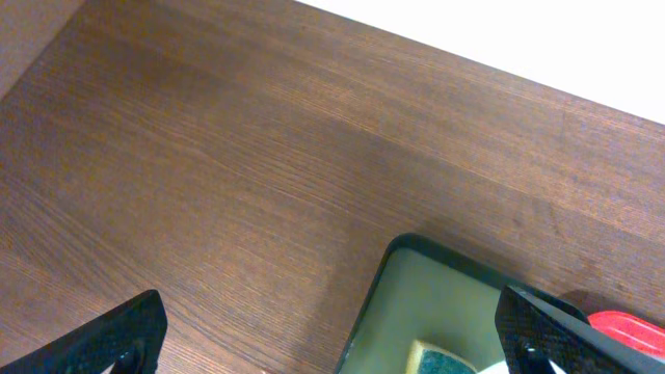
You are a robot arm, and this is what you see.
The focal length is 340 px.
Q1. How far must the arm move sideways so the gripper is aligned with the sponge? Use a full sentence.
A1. To line the gripper up with the sponge, it needs to move 3.5 inches to the right.

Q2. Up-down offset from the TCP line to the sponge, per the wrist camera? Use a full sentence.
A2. The TCP, moving up or down in the tool frame to center on the sponge, needs to go 7.8 inches down.

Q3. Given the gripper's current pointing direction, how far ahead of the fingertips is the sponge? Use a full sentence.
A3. Measured along the approach axis, the fingertips are short of the sponge by 5.4 inches.

